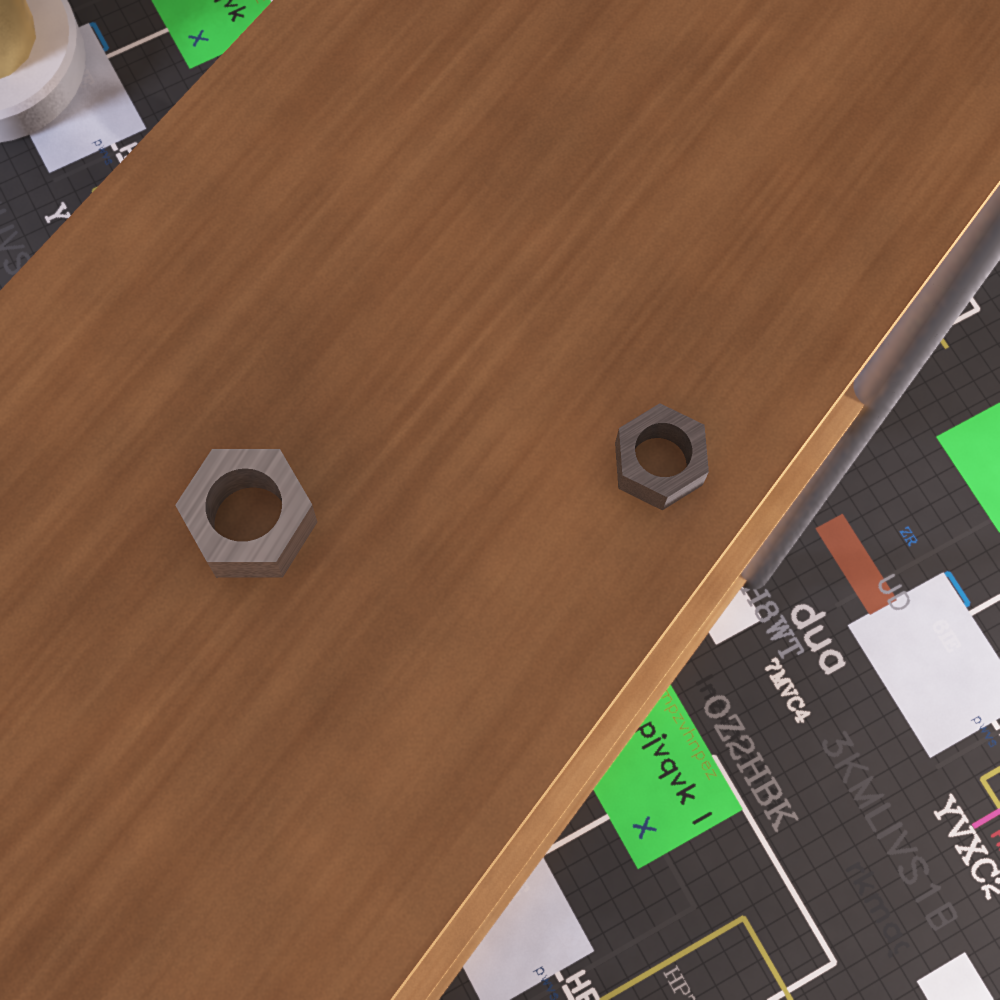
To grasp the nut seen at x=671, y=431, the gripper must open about 22 mm.
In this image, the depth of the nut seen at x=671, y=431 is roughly 366 mm.
